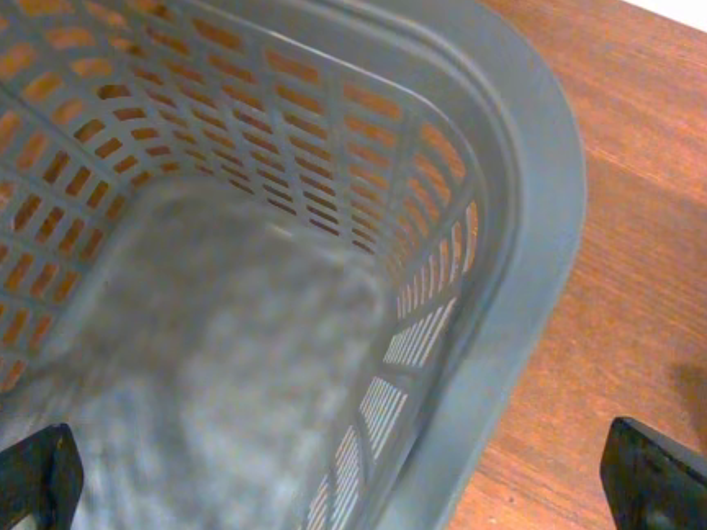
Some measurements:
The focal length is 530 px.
<question>I need to know: is pixel (643, 447) nearer the camera than pixel (305, 272) is? (yes/no)</question>
<answer>yes</answer>
<question>Need depth of pixel (691, 440) from the camera.</question>
<answer>Pixel (691, 440) has a depth from the camera of 390 mm.</answer>
<question>Who is nearer to the camera, pixel (337, 13) or pixel (234, 395)?</question>
<answer>Between pixel (337, 13) and pixel (234, 395), the one closer to the camera is pixel (337, 13).</answer>
<question>Estimate depth: pixel (663, 95).</question>
<answer>In this image, the depth of pixel (663, 95) is roughly 451 mm.</answer>
<question>Looking at this photo, what's the depth of pixel (58, 386)?</question>
<answer>The camera is separated from pixel (58, 386) by 399 mm.</answer>
<question>How far apart, point to point, are pixel (337, 13) and pixel (234, 395)?</question>
<answer>The distance from pixel (337, 13) to pixel (234, 395) is 295 mm.</answer>
<question>Estimate, in the real 3D scene, the distance from pixel (58, 386) to pixel (305, 272).</question>
<answer>The straight-line distance between pixel (58, 386) and pixel (305, 272) is 207 mm.</answer>
<question>what is distance between pixel (643, 447) and pixel (691, 440)</question>
<answer>The actual distance between pixel (643, 447) and pixel (691, 440) is close to 383 mm.</answer>
